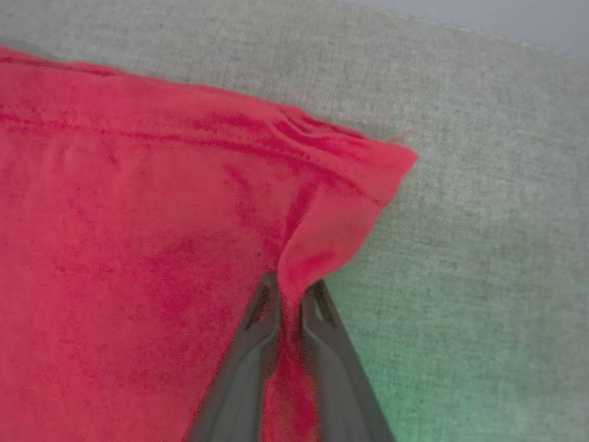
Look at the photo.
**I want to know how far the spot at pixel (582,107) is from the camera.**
Its depth is about 13.3 cm.

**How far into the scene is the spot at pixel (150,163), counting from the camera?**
About 11.1 cm from the camera.

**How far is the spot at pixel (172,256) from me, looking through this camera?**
Looks like 10.9 cm.

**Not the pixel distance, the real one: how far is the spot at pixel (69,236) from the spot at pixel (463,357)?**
Somewhere around 14.3 cm.

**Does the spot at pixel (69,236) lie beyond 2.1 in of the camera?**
yep

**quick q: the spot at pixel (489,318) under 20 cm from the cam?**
yep

